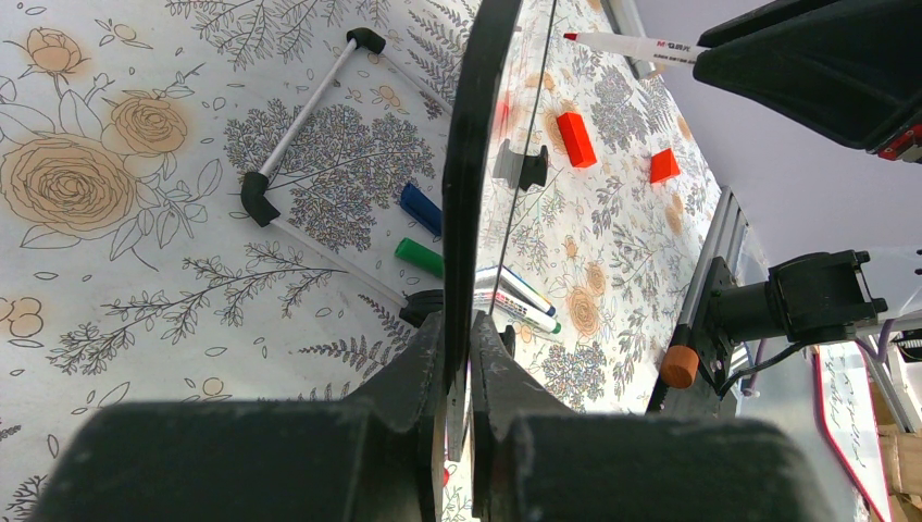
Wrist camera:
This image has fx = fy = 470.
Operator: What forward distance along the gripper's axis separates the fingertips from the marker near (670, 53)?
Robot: Depth-wise, along the approach, the marker near (670, 53) lies in front of the fingers by 0.137 meters.
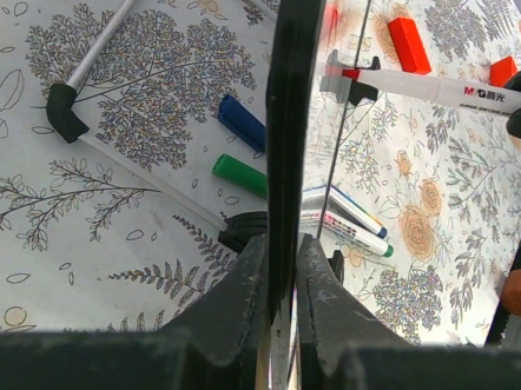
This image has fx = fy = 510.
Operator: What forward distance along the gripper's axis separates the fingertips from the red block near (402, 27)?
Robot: Depth-wise, along the approach, the red block near (402, 27) lies in front of the fingers by 0.299 meters.
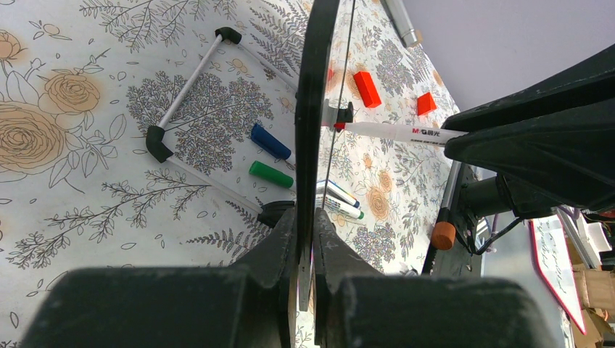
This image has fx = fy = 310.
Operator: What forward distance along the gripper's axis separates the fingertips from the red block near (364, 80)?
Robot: Depth-wise, along the approach, the red block near (364, 80) lies in front of the fingers by 0.300 meters.
